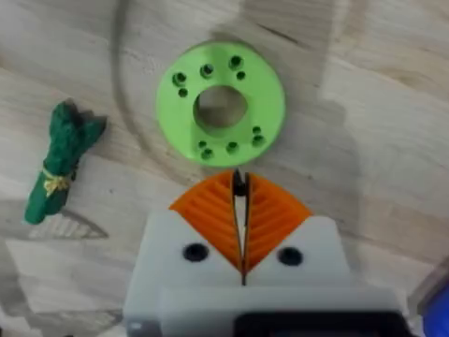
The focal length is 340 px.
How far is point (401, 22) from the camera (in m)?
0.23
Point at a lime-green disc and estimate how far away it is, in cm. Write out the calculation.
Pixel: (221, 64)
Endpoints: (176, 61), (265, 149)
Apparent size = sqrt((265 - 176)^2 + (149 - 61)^2) = 125 px
True size: about 8.5 cm
Depth = focal length * true size / apparent size = 340 * 8.5 / 125 = 23.1 cm
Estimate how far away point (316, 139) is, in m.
0.26
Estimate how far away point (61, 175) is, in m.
0.26
